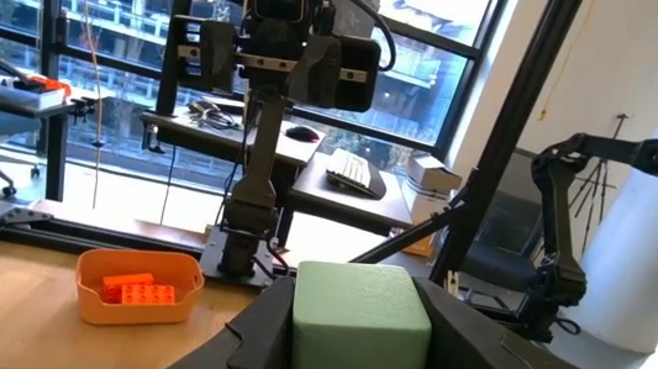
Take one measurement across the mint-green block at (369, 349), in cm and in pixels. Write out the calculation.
Real size ≈ 2.8 cm
Edge pixels: (293, 346), (426, 352)
Size in the image = √((426 - 293)² + (352 - 346)²) = 133 px
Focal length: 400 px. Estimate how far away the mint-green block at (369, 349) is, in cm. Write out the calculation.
Distance = focal length × real size / size in the image = 400 × 2.8 / 133 = 8.4 cm
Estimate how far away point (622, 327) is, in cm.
312.1
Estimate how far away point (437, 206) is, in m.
3.399
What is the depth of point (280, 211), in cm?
107.5
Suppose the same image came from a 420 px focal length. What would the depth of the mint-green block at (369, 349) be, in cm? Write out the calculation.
Distance = focal length × real size / size in the image = 420 × 2.8 / 133 = 8.8 cm
